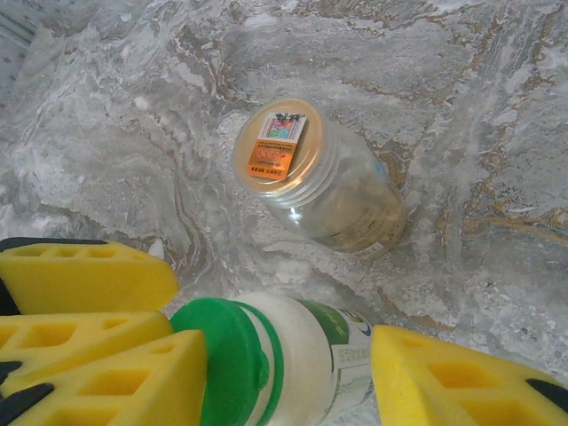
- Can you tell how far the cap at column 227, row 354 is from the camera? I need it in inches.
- 3.7 in
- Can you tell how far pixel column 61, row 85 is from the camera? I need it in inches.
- 20.2 in
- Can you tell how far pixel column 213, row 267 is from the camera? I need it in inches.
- 9.8 in
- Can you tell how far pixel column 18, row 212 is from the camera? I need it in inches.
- 18.1 in
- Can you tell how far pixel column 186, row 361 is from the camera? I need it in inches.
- 3.0 in
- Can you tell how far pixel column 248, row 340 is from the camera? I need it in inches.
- 3.6 in
